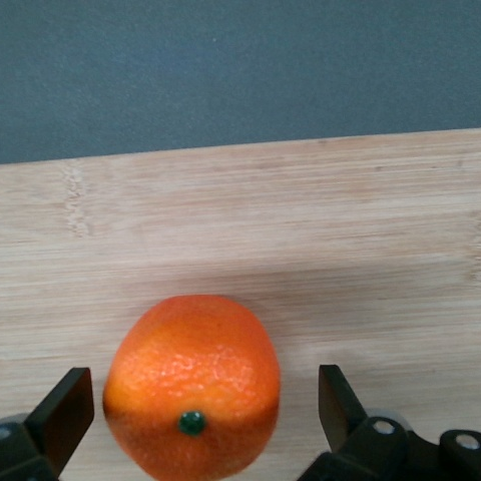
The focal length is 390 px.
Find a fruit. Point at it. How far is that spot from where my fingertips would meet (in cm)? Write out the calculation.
Where the fingertips would meet: at (207, 391), depth ≈ 16.4 cm
Fruit: at (191, 390), depth ≈ 12.7 cm
Forward = object depth - fingertip depth = 12.7 - 16.4 = -3.7 cm
Right of the fingertips ≈ -0.3 cm
Down from the fingertips ≈ -1.5 cm
Straight-line distance = sqrt(forward^2 + right^2 + down^2) = sqrt((-3.7)^2 + (-0.3)^2 + (-1.5)^2) = 4.0 cm
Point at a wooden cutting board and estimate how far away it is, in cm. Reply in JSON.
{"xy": [387, 256], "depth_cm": 17.4}
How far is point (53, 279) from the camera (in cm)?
17.9
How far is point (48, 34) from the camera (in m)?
0.18
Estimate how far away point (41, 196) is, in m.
0.17
